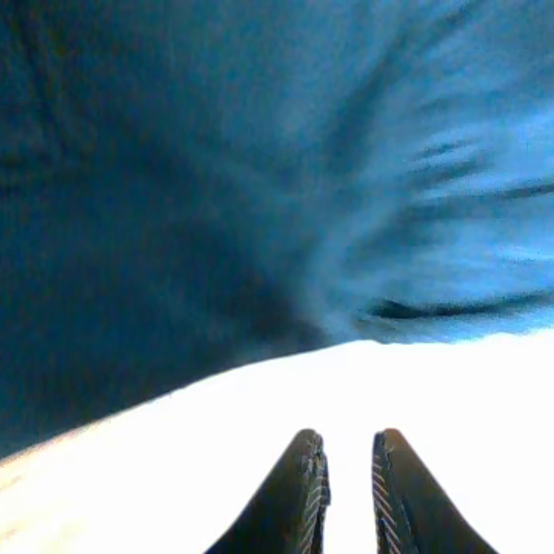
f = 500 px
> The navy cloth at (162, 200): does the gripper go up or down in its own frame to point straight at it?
up
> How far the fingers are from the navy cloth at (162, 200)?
~0.067 m
